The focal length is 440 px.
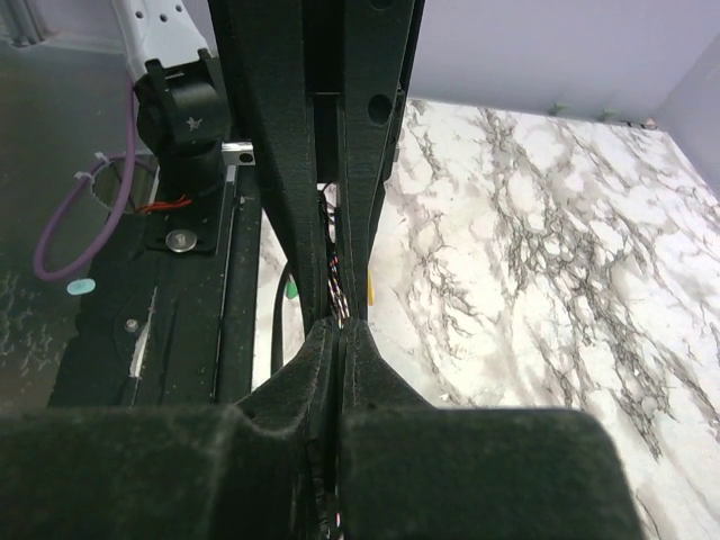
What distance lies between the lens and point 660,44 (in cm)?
72.1

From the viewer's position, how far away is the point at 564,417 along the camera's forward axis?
0.033 metres

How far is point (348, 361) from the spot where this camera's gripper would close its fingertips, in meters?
0.047

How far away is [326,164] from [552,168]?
59.1cm

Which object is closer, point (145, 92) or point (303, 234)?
point (303, 234)

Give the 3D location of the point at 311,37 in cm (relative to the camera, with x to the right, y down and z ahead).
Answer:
(-1.7, -7.5, 14.0)

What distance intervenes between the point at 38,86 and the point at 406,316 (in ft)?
1.786

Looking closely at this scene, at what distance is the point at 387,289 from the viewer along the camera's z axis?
0.470 metres

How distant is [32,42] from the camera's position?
598 mm

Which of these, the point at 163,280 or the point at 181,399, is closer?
the point at 181,399

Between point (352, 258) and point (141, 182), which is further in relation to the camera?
point (141, 182)

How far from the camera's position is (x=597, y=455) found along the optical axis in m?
0.031

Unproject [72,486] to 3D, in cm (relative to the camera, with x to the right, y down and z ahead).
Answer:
(-2.0, 1.5, 3.0)

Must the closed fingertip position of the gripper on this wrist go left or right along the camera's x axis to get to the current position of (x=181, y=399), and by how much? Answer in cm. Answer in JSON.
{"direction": "left", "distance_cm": 14.6}

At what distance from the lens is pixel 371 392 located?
0.084 meters

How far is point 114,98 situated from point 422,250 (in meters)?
0.441

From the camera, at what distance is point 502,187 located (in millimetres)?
607

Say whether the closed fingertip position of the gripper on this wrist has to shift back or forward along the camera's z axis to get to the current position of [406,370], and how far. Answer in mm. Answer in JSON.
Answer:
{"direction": "forward", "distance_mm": 269}

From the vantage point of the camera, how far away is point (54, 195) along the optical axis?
0.459 m

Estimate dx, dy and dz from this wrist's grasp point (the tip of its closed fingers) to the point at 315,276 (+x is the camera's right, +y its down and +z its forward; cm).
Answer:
(-1.1, -1.8, 0.4)

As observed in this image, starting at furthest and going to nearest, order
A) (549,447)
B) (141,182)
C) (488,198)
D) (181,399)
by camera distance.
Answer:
(488,198), (141,182), (181,399), (549,447)

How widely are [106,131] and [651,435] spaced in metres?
0.685

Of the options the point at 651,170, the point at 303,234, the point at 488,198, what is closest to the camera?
the point at 303,234

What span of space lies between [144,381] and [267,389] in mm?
331

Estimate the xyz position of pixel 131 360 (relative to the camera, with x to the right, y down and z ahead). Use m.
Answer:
(-0.199, 0.075, 0.374)

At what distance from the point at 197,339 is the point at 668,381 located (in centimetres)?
48.6

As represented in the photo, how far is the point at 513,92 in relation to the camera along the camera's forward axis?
2.522 feet
